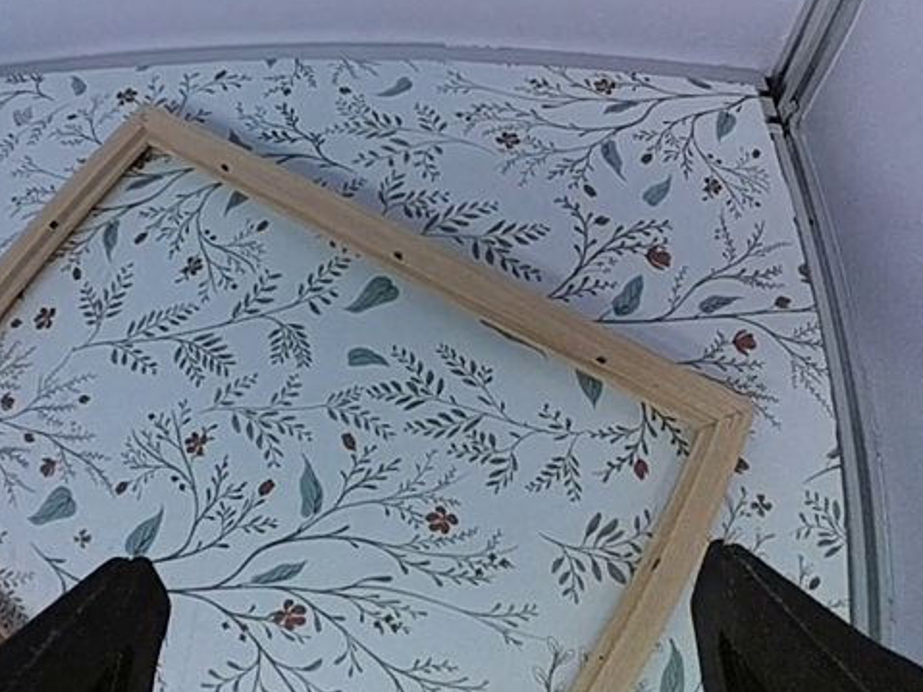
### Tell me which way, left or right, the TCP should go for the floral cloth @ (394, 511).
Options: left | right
left

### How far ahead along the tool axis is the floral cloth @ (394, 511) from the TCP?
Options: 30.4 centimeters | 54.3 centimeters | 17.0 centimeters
17.0 centimeters

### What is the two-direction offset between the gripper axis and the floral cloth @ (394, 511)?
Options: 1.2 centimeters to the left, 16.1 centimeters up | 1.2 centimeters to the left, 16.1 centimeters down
1.2 centimeters to the left, 16.1 centimeters down

